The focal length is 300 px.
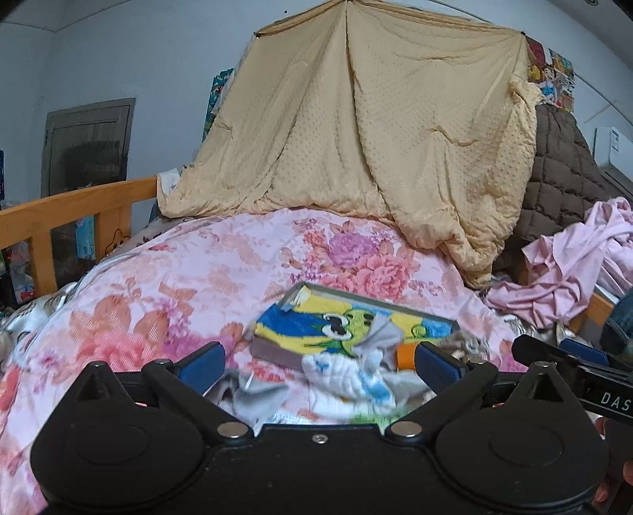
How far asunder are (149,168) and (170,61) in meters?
0.589

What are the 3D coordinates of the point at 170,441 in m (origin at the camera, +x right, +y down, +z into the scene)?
(-0.032, 0.036, 0.051)

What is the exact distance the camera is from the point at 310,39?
38.39 inches

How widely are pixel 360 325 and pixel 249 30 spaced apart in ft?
4.545

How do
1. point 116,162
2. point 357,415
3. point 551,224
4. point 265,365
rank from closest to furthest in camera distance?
point 357,415
point 265,365
point 551,224
point 116,162

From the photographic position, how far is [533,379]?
0.245 feet

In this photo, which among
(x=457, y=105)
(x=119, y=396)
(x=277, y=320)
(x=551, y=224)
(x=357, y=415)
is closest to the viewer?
(x=119, y=396)

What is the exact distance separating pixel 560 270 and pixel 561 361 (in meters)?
0.585

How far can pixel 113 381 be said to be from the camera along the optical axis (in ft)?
0.235

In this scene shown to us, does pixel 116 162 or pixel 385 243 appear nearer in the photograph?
pixel 385 243

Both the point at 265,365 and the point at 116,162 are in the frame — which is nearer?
the point at 265,365

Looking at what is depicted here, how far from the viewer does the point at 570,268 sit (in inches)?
20.19

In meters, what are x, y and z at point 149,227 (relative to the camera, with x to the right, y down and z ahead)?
(-0.426, -0.114, 0.645)

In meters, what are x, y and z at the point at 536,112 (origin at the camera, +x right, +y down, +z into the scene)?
(0.712, -0.531, 0.669)

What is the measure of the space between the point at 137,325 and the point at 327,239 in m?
0.542

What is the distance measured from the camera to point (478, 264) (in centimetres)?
74.8

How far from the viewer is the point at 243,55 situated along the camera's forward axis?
1029 millimetres

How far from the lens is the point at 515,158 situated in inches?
27.68

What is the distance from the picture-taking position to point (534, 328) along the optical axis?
0.529 meters

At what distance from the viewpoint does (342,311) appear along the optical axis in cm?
60.6

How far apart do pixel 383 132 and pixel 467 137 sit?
32.4 centimetres

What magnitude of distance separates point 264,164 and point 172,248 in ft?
1.778

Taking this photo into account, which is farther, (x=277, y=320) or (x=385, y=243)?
(x=385, y=243)
